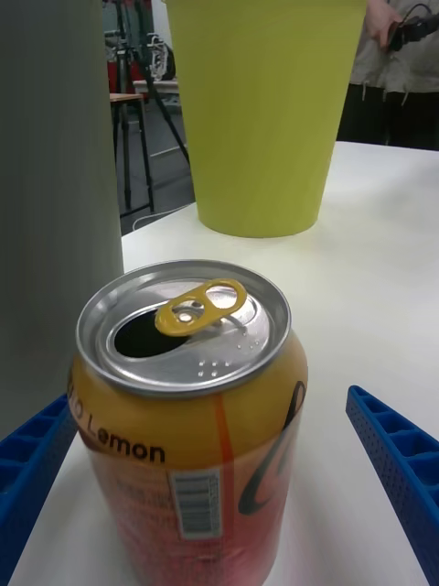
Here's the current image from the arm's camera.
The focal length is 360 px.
Question: Pick the farther one: pixel column 174, row 436 or pixel column 198, row 159. Tell me briefly.
Answer: Pixel column 198, row 159 is farther.

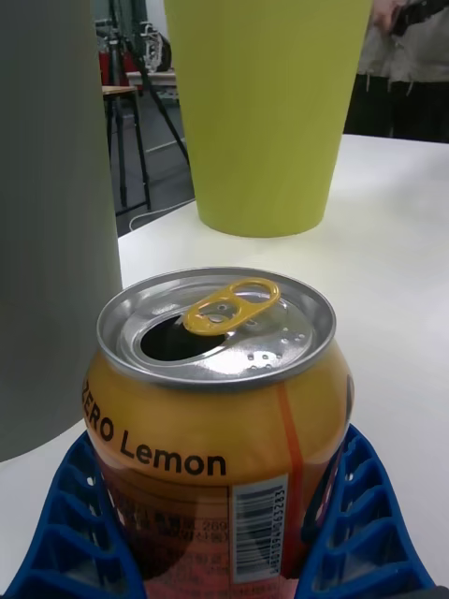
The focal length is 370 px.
Question: Pick the farther one: pixel column 389, row 127 or pixel column 46, row 323. Tell me briefly.
Answer: Pixel column 389, row 127 is farther.

